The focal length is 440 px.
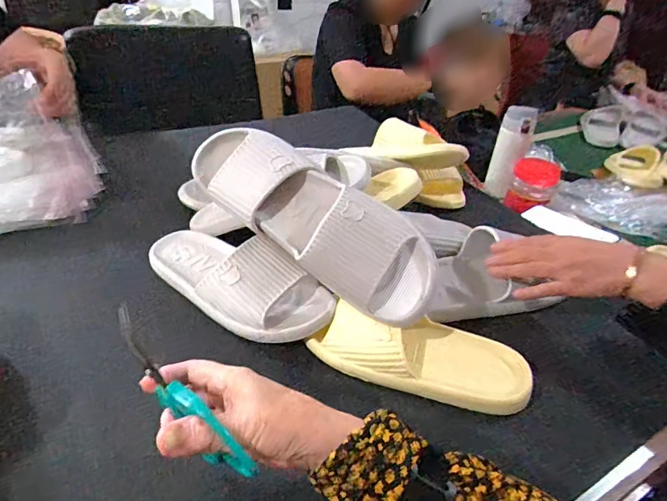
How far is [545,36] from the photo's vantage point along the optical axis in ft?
7.37

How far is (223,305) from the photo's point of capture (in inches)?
19.12

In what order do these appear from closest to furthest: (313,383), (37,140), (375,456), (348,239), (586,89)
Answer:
(375,456), (348,239), (313,383), (37,140), (586,89)

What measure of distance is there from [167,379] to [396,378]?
22.5 centimetres

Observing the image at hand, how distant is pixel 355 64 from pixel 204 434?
3.856 ft

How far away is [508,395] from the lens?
443 millimetres

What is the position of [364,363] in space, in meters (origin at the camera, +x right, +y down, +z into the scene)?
(0.032, 0.118, 0.460)

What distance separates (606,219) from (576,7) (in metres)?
1.60

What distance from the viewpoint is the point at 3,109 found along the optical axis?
71.6 centimetres

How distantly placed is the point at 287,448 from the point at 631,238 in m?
1.04

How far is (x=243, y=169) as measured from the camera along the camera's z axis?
0.50 m

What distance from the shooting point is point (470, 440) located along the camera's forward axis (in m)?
0.45

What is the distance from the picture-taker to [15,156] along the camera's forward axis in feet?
2.25

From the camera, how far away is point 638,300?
500 millimetres

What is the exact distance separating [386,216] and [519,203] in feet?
1.93

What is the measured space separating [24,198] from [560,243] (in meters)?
0.71

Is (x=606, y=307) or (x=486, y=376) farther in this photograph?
(x=606, y=307)

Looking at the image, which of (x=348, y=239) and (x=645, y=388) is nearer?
(x=348, y=239)

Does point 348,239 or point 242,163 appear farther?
point 242,163

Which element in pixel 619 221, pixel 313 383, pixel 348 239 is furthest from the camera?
pixel 619 221

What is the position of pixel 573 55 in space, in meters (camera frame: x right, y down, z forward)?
(1.105, -0.899, 2.022)

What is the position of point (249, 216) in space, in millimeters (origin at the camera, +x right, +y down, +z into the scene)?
(-93, -37, 485)

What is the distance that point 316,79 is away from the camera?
5.499 ft
